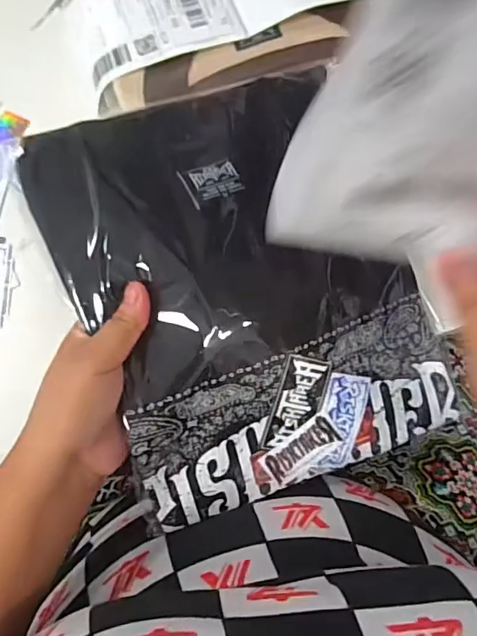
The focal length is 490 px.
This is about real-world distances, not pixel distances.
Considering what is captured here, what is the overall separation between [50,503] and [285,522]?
0.14 meters

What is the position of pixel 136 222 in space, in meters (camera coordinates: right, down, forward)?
(-0.059, -0.055, 0.284)

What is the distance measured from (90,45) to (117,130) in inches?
6.00

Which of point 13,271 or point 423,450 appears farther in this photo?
point 423,450

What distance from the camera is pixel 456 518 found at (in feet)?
1.28

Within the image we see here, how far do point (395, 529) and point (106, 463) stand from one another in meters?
0.19

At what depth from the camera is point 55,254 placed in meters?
0.28

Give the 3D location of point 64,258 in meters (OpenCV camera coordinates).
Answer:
(-0.098, -0.033, 0.276)

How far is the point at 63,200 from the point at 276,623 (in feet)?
0.78

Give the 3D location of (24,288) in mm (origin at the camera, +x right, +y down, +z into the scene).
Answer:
(-159, -22, 365)

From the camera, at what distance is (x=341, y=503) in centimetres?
32.4

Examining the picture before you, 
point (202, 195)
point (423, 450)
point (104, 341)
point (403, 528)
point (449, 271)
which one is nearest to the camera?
point (449, 271)

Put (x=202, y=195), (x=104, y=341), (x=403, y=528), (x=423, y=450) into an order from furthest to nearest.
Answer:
(x=423, y=450)
(x=403, y=528)
(x=202, y=195)
(x=104, y=341)

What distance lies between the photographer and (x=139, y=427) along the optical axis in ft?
0.90

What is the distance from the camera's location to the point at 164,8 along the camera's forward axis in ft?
1.26

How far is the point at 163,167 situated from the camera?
0.987 feet

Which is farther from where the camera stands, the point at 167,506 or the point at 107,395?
the point at 167,506

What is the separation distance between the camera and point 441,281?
0.694 feet

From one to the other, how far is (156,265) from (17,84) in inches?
10.00

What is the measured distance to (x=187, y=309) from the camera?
0.929 feet

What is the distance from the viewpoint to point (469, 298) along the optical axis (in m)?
0.21

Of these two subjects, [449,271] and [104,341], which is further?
[104,341]

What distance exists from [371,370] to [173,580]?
0.569 feet
